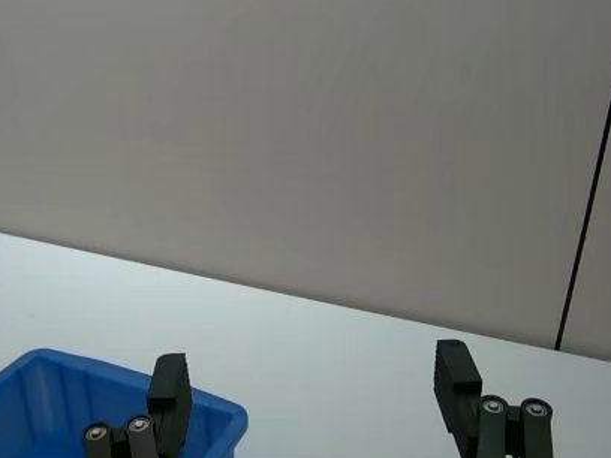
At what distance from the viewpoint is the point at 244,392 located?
512 mm

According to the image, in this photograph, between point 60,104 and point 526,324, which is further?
point 60,104

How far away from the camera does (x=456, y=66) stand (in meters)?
0.52

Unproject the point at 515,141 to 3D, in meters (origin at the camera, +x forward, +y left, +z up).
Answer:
(0.523, -0.186, 0.078)

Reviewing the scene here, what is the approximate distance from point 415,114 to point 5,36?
479 mm

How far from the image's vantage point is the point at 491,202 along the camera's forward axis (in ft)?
1.81

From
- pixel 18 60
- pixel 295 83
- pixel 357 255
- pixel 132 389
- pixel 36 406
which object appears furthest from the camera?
pixel 18 60

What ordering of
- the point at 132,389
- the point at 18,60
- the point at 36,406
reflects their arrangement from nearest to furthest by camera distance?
the point at 132,389
the point at 36,406
the point at 18,60

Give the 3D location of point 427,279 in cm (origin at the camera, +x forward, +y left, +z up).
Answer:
(60.5, -12.4, -5.1)

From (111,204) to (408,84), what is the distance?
38.6 centimetres

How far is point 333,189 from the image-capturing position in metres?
0.60

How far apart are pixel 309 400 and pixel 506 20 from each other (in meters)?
0.36

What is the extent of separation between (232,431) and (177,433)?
0.23 meters

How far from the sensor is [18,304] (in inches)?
24.56

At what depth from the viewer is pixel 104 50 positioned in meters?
0.63

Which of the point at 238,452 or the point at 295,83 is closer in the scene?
the point at 238,452

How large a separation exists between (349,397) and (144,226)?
1.108ft

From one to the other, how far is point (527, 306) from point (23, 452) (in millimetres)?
457

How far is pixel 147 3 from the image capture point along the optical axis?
1.947 ft

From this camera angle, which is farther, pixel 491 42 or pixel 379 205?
pixel 379 205

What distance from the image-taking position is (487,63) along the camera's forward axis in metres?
0.51

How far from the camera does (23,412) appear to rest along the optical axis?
426 millimetres

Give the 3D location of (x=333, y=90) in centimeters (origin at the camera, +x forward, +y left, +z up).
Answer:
(56.2, -2.6, 13.3)
